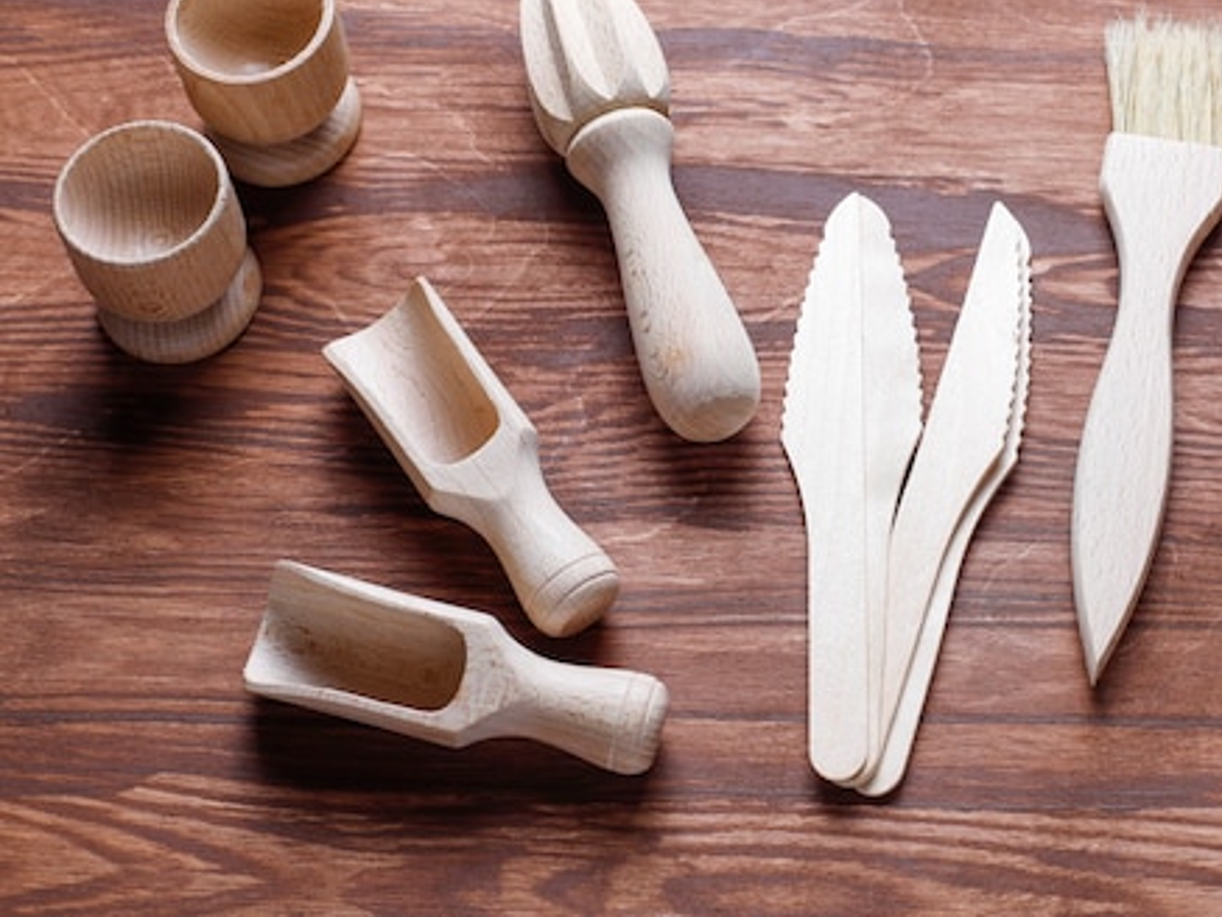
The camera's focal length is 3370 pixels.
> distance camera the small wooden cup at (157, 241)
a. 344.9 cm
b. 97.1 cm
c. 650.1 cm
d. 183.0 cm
b
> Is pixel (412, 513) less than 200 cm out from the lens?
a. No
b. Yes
b
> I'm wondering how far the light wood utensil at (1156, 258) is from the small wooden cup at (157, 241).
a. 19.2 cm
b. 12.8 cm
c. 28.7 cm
c
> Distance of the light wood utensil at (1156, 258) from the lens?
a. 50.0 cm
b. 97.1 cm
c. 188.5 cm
b
